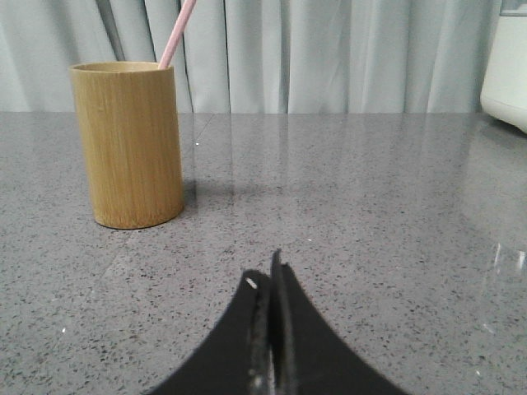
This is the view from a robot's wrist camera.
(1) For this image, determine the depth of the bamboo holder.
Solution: ~30.5 cm.
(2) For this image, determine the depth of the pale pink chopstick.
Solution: ~32.4 cm.
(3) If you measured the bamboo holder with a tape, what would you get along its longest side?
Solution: ~15.0 cm.
